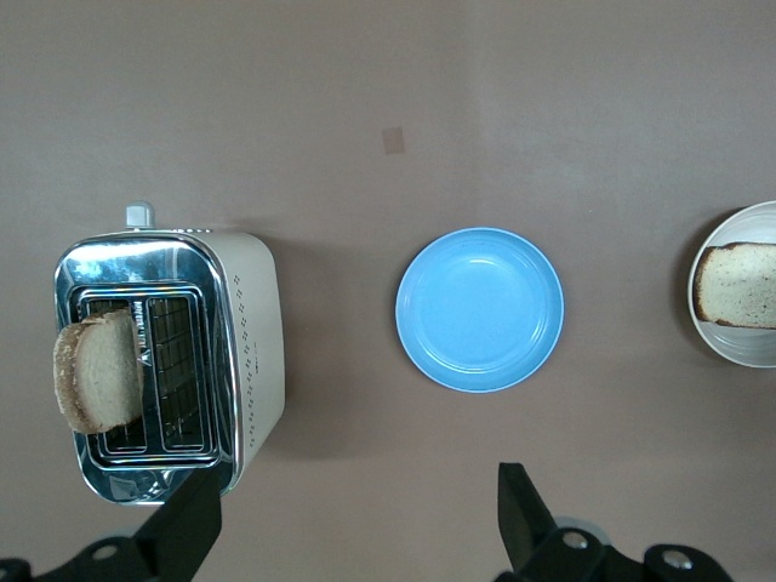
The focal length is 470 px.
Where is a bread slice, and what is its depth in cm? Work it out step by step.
Location: (98, 369)
Opposite edges: (88, 316), (106, 430)
Size in pixels = √((106 - 88)² + (430 - 316)²) = 115 px
Physical size ≈ 9.7 cm
Depth = focal length × physical size / size in pixels = 470 × 9.7 / 115 = 39.6 cm
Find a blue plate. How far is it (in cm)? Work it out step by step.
Location: (480, 294)
Opposite edges: (395, 310), (563, 310)
Size in pixels = 563 - 395 = 168 px
Physical size ≈ 20.0 cm
Depth = focal length × physical size / size in pixels = 470 × 20.0 / 168 = 56.0 cm
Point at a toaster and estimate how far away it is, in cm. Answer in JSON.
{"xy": [198, 287], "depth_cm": 39.7}
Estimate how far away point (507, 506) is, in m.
0.136
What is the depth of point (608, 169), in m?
0.557
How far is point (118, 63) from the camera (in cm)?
54.7
